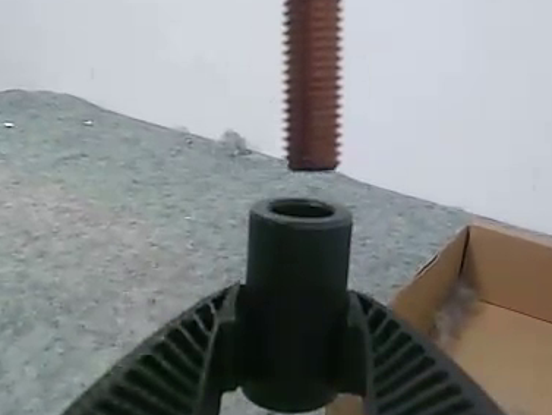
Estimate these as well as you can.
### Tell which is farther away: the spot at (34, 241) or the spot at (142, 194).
the spot at (142, 194)

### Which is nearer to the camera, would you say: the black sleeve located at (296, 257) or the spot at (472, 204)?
the black sleeve located at (296, 257)

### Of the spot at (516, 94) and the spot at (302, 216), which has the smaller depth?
the spot at (302, 216)

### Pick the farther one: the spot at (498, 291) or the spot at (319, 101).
the spot at (498, 291)

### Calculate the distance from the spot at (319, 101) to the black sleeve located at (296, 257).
2.7 centimetres

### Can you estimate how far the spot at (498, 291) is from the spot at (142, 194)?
24.2 centimetres

